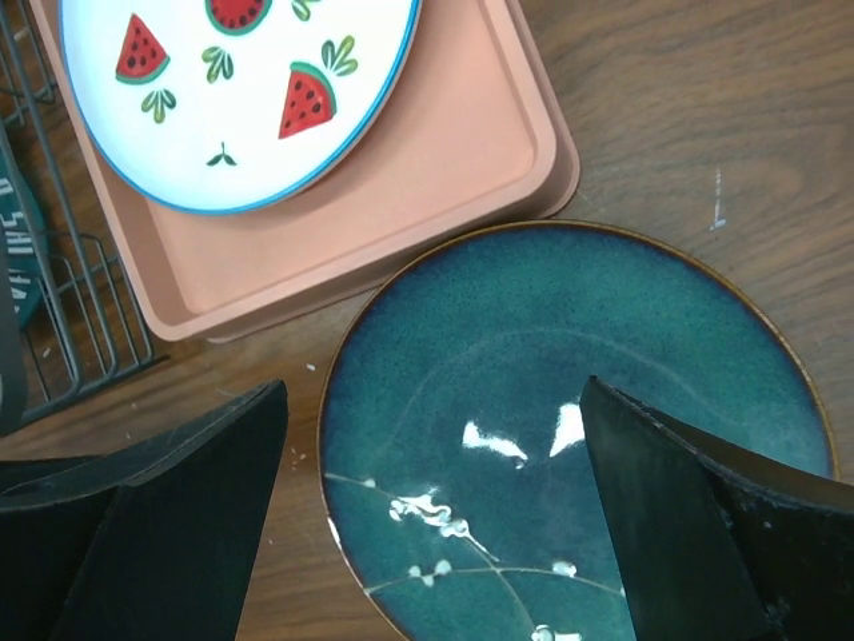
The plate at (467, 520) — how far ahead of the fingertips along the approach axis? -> 0.010 m.
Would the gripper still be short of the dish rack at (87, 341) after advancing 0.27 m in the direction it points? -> No.
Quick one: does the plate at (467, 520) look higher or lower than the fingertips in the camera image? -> Lower.
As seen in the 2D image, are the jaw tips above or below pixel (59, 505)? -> Above.
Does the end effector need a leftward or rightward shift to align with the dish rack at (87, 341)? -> Left.
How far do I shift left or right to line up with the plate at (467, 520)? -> 0.016 m right.
